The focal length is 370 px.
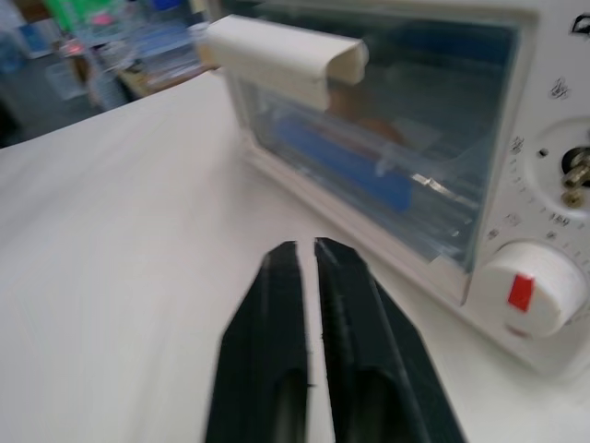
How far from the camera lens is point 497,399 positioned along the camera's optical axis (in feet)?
0.636

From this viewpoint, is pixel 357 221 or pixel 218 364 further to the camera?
pixel 357 221

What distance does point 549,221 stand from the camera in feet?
0.484

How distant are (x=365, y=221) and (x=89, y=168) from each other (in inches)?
16.13

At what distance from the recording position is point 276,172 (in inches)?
14.01

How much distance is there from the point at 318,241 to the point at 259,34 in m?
0.165

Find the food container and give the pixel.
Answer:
[369, 165]

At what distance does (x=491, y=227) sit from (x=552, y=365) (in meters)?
0.085

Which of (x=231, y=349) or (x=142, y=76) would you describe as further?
(x=142, y=76)

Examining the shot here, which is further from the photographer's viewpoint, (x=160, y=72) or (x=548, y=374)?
(x=160, y=72)

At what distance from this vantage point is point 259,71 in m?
0.215

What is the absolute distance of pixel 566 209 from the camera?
0.140 m

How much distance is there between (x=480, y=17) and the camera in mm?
134

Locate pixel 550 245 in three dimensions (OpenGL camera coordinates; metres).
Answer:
(0.109, -0.011, -0.152)

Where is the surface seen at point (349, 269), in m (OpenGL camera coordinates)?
(0.013, -0.011, -0.078)

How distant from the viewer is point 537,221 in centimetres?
15.2

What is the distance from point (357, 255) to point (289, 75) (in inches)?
5.45

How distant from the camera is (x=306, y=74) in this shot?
0.603 ft
